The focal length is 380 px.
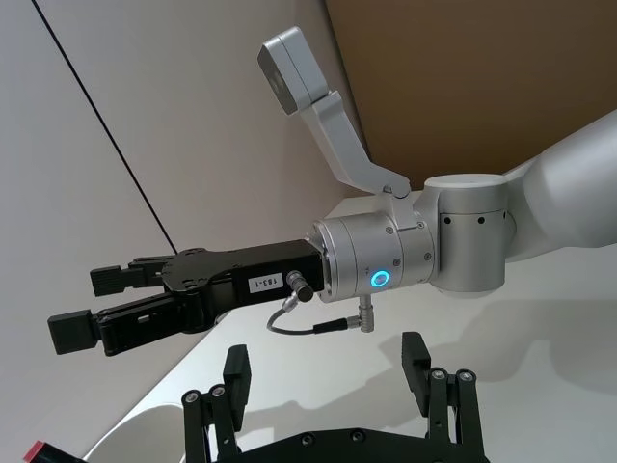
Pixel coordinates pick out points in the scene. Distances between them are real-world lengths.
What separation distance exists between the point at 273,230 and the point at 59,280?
0.347m

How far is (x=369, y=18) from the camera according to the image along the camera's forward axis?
735 mm

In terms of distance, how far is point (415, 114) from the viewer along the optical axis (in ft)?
2.562

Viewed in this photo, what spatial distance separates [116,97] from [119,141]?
5.4 centimetres

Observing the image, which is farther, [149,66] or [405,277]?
[149,66]

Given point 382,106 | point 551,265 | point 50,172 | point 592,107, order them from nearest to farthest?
point 50,172 < point 551,265 < point 592,107 < point 382,106

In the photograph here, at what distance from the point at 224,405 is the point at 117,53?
1.571 feet

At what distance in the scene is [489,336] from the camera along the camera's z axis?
0.382 meters

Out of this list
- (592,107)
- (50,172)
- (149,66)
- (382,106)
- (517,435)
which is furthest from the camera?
(382,106)

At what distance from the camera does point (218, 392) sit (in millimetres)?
153

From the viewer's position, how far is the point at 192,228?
555 mm

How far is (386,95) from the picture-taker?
0.797 metres

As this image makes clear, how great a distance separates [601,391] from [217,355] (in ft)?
1.357

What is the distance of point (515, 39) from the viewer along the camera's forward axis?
619 millimetres

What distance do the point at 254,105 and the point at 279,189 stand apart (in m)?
0.152

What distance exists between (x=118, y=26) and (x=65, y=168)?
194mm

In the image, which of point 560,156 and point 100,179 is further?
point 100,179

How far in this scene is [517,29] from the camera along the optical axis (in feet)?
2.004

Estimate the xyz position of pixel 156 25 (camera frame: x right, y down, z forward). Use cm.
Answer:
(-20.8, -27.1, 51.0)

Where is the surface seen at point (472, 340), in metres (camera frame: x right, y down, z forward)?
(0.166, 0.116, 0.385)

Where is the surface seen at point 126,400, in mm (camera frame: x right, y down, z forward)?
(-229, 218, 469)

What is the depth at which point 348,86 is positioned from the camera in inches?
33.41

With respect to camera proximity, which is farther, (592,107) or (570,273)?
(592,107)
